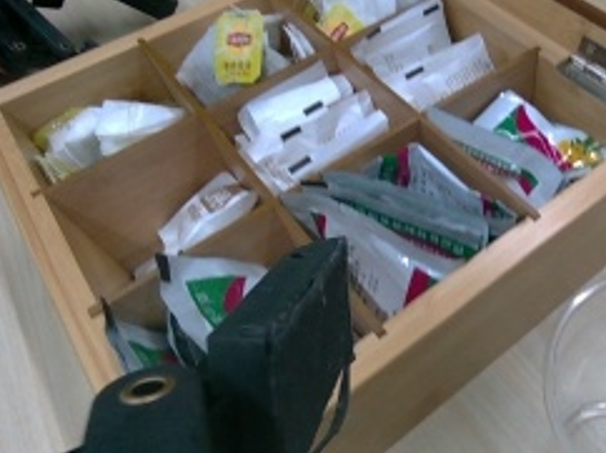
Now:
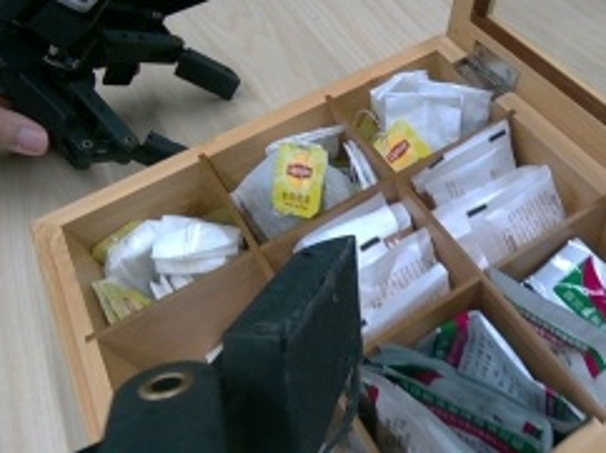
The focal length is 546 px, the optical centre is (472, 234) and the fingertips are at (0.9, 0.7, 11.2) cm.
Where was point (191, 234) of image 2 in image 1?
[134, 113]
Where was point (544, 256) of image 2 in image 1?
[479, 106]
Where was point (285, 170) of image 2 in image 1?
[225, 41]
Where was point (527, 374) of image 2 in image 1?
[464, 187]
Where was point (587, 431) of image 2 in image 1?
[520, 227]
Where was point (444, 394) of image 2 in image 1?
[388, 212]
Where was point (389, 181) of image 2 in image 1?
[329, 51]
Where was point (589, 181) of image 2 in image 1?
[518, 39]
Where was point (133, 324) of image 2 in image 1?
[80, 181]
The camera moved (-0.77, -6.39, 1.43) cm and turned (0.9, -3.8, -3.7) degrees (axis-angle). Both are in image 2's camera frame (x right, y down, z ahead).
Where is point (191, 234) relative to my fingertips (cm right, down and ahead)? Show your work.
In image 1: (134, 113)
Lens distortion: small
Corrected for the turn = (134, 113) rotated by (-0.9, 3.8, 3.7) degrees = (191, 107)
Disparity in y = 107 − 234 = -127 px
Pixels from centre = 107 − 234 = -127 px
Depth = (focal length × move down − pixels from centre × move ahead) ÷ disparity = (546 × (-6.39) − (-127) × 1.43) ÷ (-127) = (-3488.94 − (-181.61)) ÷ (-127) = -3307.33 ÷ (-127) = 26.0 cm
Right of the camera = (x − centre x) × depth ÷ focal length = (191 − 472) × 26.0 ÷ 546 = -13.4 cm
Down from the camera = (y − centre y) × depth ÷ focal length = (234 − 234) × 26.0 ÷ 546 = 0.0 cm
From the fingertips = (right, down, depth) − fingertips = (-13.4, 0.0, 26.0) − (0.9, 0.7, 11.2) = (-14.3, -0.7, 14.8) cm
Would the fingertips close on that exact spot? no
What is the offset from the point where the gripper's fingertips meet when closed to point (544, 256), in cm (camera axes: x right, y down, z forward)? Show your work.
In image 1: (479, 106)
Lens distortion: small
Corrected for the turn = (479, 106) rotated by (-0.9, 3.8, 3.7) degrees = (523, 116)
Disparity in y = 116 − 256 = -140 px
Pixels from centre = 116 − 234 = -118 px
Depth = (focal length × move down − pixels from centre × move ahead) ÷ disparity = (546 × (-6.39) − (-118) × 1.43) ÷ (-140) = (-3488.94 − (-168.74)) ÷ (-140) = -3320.2 ÷ (-140) = 23.7 cm
Right of the camera = (x − centre x) × depth ÷ focal length = (544 − 472) × 23.7 ÷ 546 = 3.1 cm
Down from the camera = (y − centre y) × depth ÷ focal length = (256 − 234) × 23.7 ÷ 546 = 1.0 cm
From the fingertips = (right, down, depth) − fingertips = (3.1, 1.0, 23.7) − (0.9, 0.7, 11.2) = (2.2, 0.3, 12.5) cm
Would the fingertips close on that exact spot? no
